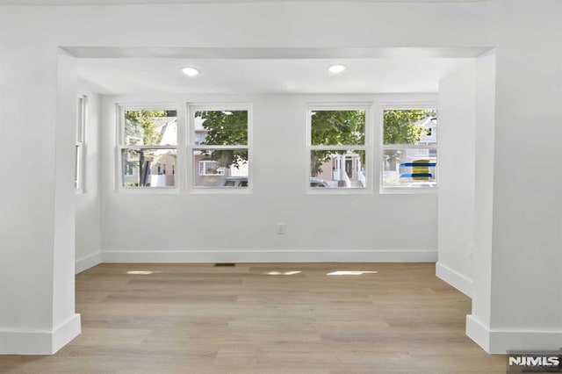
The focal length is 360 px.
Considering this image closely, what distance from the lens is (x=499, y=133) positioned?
2.37m

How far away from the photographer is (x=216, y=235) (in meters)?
4.83

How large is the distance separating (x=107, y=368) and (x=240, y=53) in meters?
2.16

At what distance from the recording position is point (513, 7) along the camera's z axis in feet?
7.74

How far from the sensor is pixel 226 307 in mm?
3182

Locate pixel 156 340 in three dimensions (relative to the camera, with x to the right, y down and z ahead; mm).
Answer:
(-874, 1078, 2564)

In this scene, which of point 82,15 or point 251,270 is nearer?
point 82,15

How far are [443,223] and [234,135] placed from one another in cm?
283

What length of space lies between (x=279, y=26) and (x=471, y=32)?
1.25m

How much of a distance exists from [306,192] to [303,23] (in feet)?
8.91

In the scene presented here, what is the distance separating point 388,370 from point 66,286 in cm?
219

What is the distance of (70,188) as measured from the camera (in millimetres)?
2551

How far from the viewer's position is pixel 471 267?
11.6 feet

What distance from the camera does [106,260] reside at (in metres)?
4.82

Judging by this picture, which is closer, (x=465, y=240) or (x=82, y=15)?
(x=82, y=15)

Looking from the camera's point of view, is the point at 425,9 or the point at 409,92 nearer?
the point at 425,9

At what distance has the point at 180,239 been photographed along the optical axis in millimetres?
4836

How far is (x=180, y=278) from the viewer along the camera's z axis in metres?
4.09

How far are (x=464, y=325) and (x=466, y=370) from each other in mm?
728

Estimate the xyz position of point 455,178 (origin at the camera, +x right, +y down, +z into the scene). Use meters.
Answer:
(1.86, -0.09, 3.90)

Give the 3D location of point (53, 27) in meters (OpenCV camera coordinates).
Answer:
(-1.49, -1.04, 2.38)

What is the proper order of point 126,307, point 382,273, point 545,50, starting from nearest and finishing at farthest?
point 545,50 → point 126,307 → point 382,273

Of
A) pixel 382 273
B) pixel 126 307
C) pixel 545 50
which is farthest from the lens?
pixel 382 273
